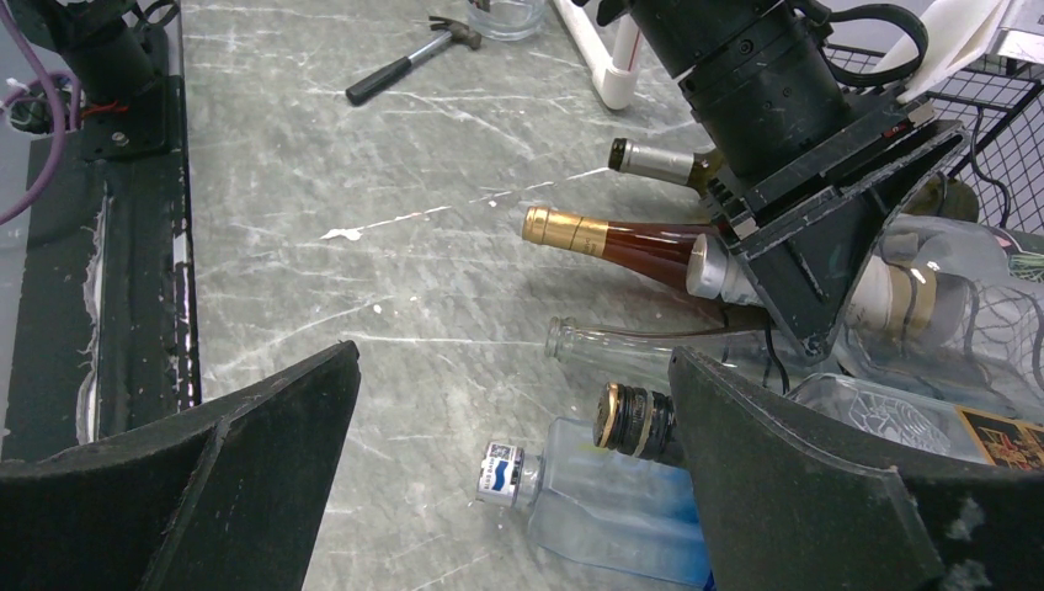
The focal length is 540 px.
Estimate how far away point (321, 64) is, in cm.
57.8
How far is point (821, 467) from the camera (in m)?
0.070
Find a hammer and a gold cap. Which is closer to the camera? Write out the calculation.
Hammer: pixel (458, 33), depth ≈ 60.3 cm
Gold cap: pixel (563, 230), depth ≈ 40.0 cm
Depths: 40.0 < 60.3
Closer to the camera: gold cap
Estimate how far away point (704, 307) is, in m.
0.437
